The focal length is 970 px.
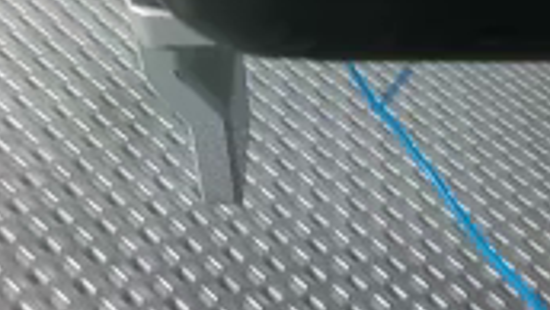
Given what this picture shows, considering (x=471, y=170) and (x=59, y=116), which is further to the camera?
(x=471, y=170)

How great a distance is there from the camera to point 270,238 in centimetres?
48.0

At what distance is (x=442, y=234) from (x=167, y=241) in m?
0.15

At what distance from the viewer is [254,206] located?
1.623 ft

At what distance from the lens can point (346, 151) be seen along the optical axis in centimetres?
55.3

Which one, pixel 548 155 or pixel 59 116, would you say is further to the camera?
pixel 548 155

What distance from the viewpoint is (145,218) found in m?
0.47

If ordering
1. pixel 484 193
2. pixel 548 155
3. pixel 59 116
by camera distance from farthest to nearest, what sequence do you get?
pixel 548 155 > pixel 484 193 > pixel 59 116

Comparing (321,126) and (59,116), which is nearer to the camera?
(59,116)

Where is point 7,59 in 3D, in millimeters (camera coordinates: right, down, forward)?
(-147, -53, 549)

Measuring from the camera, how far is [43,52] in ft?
1.84

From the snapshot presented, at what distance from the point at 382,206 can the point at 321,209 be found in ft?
0.12

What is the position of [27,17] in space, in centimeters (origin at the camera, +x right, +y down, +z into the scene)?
(-14.7, -8.2, 58.7)

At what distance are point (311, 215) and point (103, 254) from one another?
111 mm

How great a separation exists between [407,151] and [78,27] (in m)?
0.21

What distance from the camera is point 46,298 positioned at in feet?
1.36

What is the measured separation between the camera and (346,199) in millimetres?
516

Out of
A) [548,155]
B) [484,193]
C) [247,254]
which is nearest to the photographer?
[247,254]

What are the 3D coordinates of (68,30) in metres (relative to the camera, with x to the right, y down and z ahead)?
(-0.122, -0.075, 0.587)

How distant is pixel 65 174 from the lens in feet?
1.58

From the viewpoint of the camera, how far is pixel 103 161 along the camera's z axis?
0.50 metres

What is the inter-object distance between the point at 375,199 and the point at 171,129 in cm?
11.7

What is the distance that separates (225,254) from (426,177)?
14.4 cm
